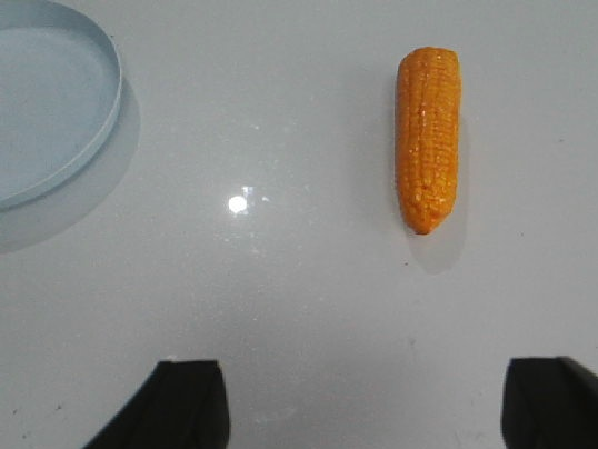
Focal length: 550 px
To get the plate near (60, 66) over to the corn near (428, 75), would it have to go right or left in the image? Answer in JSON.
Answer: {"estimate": "right"}
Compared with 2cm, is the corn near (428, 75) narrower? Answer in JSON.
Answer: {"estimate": false}
